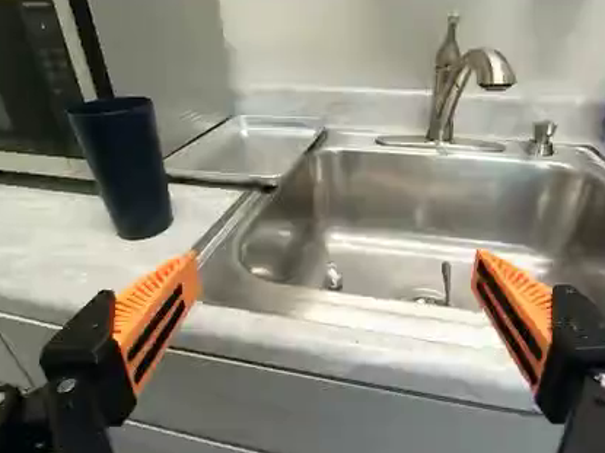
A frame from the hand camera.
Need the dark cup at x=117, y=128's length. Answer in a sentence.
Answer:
The real-world length of the dark cup at x=117, y=128 comes to approximately 7.2 inches.
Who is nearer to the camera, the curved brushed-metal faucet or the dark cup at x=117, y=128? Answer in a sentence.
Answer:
Looking at the curved brushed-metal faucet and the dark cup at x=117, y=128, what sits nearer the lens is the dark cup.
